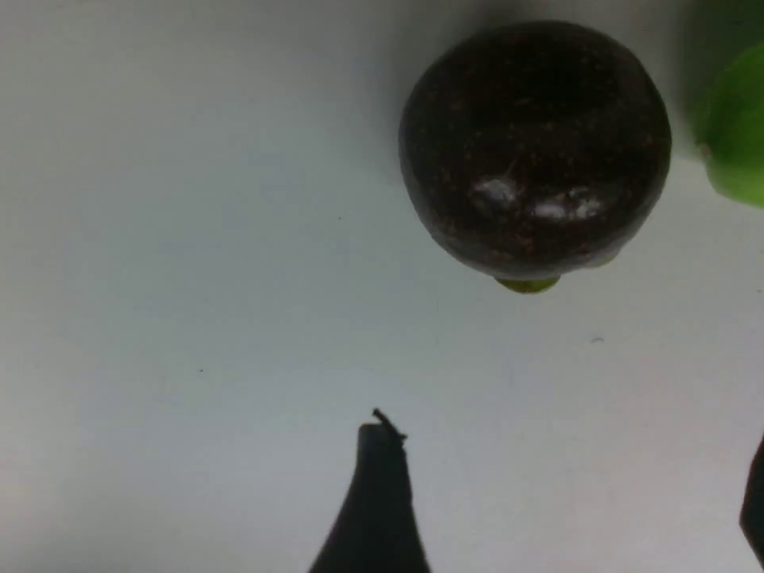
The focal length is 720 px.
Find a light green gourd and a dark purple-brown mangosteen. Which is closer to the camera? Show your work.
Light green gourd: pixel (756, 126), depth: about 18.3 cm
Dark purple-brown mangosteen: pixel (533, 150), depth: about 16.2 cm
Depths: 16.2 < 18.3
Closer: dark purple-brown mangosteen
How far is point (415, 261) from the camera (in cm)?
22.0
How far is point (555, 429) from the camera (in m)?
0.236
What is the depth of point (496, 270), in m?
0.182
